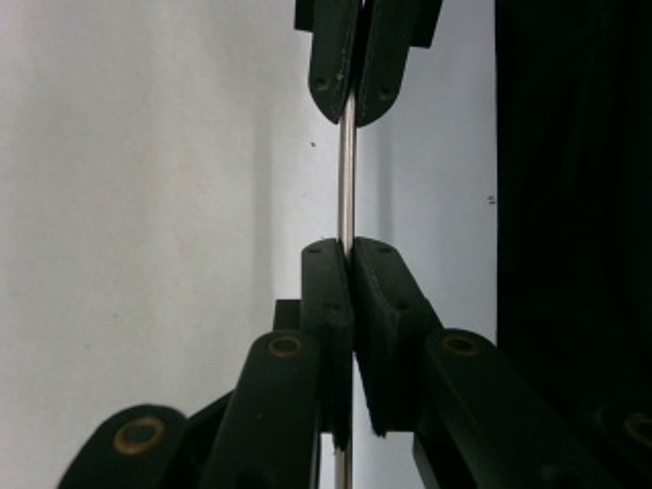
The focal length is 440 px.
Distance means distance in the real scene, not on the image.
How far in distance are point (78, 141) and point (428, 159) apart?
124 millimetres

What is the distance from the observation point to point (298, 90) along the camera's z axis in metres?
0.155

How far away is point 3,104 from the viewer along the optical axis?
15.2 centimetres

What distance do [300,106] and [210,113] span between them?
0.104ft

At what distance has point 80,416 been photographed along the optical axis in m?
0.153

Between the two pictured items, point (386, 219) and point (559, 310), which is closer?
point (386, 219)

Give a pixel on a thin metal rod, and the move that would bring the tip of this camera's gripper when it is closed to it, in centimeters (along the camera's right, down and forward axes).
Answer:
(347, 178), offset (-0.1, -2.2, -1.6)

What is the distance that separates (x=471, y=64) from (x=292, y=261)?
0.306 feet

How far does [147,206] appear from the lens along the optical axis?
154 mm

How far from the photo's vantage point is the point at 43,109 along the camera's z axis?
0.153m

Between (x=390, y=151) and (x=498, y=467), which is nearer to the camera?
(x=498, y=467)

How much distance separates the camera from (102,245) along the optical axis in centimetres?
15.3

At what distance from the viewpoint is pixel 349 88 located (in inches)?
3.89

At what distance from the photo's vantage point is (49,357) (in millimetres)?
153

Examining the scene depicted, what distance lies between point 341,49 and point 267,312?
0.094 m

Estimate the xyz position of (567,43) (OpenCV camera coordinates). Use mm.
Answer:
(105, -88, 196)

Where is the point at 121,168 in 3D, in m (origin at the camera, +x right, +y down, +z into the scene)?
(-0.072, -0.027, 0.153)

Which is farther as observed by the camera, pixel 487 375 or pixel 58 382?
pixel 58 382
